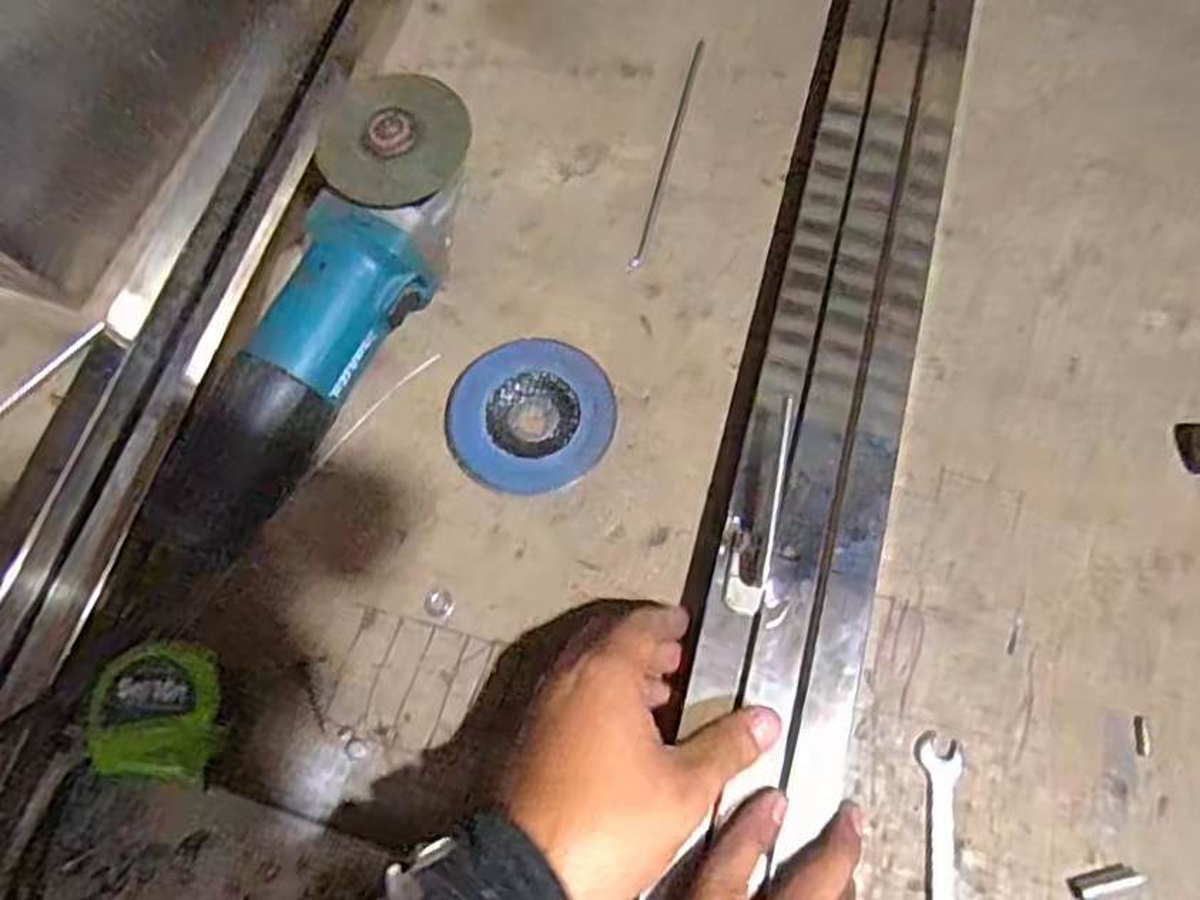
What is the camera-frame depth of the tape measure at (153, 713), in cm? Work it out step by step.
Opposite edges: (160, 639), (160, 781)
True span parallel to the image plane ~ 7.3 cm
Span in pixels = 781 - 639 = 142 px
Focal length ~ 810 px
Depth = focal length * true span / span in pixels = 810 * 7.3 / 142 = 41.6 cm
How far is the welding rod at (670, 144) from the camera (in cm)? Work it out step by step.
Opposite edges: (704, 40), (634, 269)
True span parallel to the image plane ~ 16.2 cm
Span in pixels = sqrt((704 - 634)**2 + (269 - 40)**2) = 239 px
Depth = focal length * true span / span in pixels = 810 * 16.2 / 239 = 54.9 cm
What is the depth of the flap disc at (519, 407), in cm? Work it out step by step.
Opposite edges: (443, 419), (617, 419)
True span parallel to the image plane ~ 10.4 cm
Span in pixels = 617 - 443 = 174 px
Depth = focal length * true span / span in pixels = 810 * 10.4 / 174 = 48.4 cm
